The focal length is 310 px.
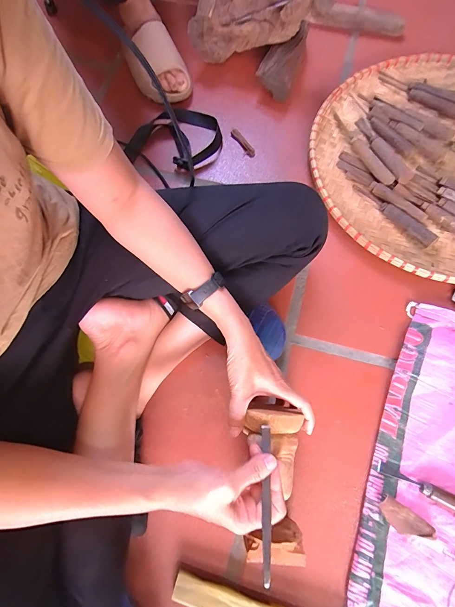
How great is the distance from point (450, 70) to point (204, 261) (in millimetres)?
699

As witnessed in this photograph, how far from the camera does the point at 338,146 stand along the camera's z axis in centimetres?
61.4

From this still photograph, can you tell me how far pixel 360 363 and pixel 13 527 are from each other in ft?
1.581

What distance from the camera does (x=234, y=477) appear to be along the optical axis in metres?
0.318

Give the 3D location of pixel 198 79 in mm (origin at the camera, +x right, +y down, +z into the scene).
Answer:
(-63, -482, 673)

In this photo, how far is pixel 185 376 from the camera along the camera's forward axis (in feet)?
1.638

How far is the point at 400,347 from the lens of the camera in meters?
0.500

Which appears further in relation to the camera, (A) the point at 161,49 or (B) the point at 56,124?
(A) the point at 161,49

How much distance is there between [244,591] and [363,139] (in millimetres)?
764

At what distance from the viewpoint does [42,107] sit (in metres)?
0.247

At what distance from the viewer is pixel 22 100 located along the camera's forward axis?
236 millimetres

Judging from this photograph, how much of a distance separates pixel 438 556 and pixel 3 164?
0.656 meters

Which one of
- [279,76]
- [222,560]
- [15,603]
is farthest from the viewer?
[279,76]

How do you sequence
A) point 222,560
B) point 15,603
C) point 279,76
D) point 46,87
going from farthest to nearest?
point 279,76, point 222,560, point 15,603, point 46,87

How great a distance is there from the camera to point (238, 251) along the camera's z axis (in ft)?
1.346

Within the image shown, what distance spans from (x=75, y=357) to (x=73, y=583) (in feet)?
0.960

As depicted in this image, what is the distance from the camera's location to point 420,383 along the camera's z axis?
1.573ft

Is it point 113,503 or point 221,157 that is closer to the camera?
point 113,503

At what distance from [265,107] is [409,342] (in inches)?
21.27

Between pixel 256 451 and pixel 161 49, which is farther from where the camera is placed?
pixel 161 49

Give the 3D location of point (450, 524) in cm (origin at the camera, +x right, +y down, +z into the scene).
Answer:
(30.7, 30.3, 42.9)

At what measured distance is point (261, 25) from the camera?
596 mm

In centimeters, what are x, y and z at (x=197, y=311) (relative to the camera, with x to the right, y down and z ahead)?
(-4.1, 1.1, 43.1)
